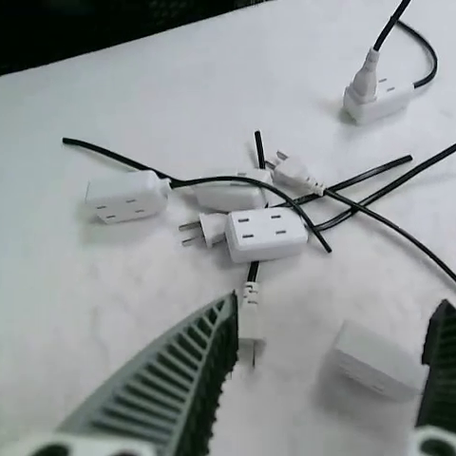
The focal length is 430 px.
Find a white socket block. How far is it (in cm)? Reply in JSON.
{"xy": [375, 361], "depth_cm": 21.9}
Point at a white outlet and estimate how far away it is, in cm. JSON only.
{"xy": [267, 235], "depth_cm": 26.4}
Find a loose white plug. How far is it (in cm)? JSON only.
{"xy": [251, 329], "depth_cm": 25.2}
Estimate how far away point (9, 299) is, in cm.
28.1
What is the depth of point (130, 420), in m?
0.08
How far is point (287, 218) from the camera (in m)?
0.27
